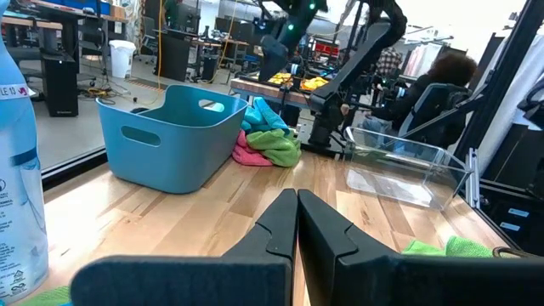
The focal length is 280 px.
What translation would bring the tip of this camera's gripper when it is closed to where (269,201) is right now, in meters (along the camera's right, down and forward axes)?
(-0.017, 0.059, 0.363)

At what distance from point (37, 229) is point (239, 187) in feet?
0.98

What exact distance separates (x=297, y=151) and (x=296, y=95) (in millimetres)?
1172

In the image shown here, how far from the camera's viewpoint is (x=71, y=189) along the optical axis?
38.7cm

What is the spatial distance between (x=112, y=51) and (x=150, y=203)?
527.8 centimetres

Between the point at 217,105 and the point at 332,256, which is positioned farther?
the point at 217,105

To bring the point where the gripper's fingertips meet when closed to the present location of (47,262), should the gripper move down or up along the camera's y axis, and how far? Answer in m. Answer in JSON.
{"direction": "down", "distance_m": 0.082}

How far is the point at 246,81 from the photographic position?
186.4cm

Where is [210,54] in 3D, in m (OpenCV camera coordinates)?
(-1.244, -1.969, 5.380)

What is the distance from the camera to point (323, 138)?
755 millimetres

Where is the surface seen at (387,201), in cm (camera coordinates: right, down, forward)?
(23.2, 9.5, 56.2)

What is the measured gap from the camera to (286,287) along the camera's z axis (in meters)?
0.04

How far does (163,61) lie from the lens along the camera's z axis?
517.7 cm

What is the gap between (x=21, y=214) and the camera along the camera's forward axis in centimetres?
21.5

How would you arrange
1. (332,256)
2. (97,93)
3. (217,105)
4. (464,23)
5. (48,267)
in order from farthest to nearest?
(464,23) > (97,93) > (217,105) > (48,267) > (332,256)

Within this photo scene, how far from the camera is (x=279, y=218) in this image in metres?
0.08

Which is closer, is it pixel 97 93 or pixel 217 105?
pixel 217 105

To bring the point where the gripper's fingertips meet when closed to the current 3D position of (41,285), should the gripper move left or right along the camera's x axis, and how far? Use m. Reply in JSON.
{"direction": "left", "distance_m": 0.225}

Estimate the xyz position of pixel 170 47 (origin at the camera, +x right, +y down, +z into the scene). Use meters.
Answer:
(-1.913, -2.000, 5.065)

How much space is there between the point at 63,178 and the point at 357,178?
51.9cm

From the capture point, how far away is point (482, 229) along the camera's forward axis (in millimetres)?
533

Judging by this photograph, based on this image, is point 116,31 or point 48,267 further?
point 116,31

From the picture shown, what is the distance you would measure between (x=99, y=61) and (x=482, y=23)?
6195 millimetres

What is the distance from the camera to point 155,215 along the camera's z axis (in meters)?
0.38

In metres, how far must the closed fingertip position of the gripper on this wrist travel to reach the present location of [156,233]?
0.29

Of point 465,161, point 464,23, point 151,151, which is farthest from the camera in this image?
point 464,23

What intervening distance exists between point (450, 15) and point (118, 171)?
5421 millimetres
